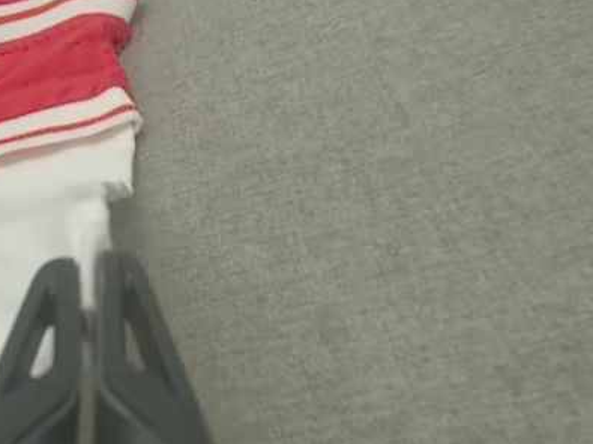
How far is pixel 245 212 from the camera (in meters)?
0.18

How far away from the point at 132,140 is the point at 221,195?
1.32 inches

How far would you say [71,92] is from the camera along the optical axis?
20.7cm

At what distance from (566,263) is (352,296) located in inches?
1.47

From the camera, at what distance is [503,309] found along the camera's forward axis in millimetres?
147

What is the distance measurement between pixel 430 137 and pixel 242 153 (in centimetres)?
4.3

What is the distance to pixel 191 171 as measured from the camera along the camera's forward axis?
190 millimetres

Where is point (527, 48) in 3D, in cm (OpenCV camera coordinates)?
(5.2, -4.1, 19.6)

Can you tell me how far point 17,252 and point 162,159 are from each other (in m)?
0.05

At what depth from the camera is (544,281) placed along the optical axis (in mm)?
150

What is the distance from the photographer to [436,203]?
16.8 cm

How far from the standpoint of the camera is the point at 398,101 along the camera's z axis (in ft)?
0.63

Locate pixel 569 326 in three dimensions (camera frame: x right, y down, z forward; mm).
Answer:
(44, 18, 144)

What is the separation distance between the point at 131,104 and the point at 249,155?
4.0cm

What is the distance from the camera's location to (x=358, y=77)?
20.2cm

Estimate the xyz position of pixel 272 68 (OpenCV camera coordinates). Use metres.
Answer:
(-0.007, -0.043, 0.214)

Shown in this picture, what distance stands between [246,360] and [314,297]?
1.9 centimetres

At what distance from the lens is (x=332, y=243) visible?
0.17m
